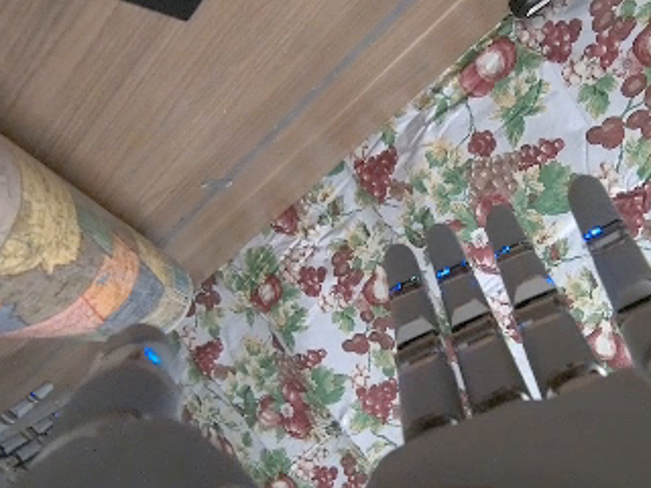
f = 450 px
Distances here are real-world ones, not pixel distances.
The spot at pixel x=263, y=279 lies at a distance from the spot at pixel x=237, y=348 of about 0.19 m.
Seen from the camera, the spot at pixel x=446, y=118 lies at a depth of 0.74 m.
The estimated depth of the spot at pixel x=47, y=240 from the camera is 0.33 m.
Given the spot at pixel x=243, y=269 and the spot at pixel x=395, y=184, the farther one from the lens is the spot at pixel x=243, y=269.
Of the spot at pixel x=302, y=25 and the spot at pixel x=263, y=279, nearest the camera position is the spot at pixel x=302, y=25.
The estimated depth of the spot at pixel x=237, y=348 from the camera is 1.07 m.
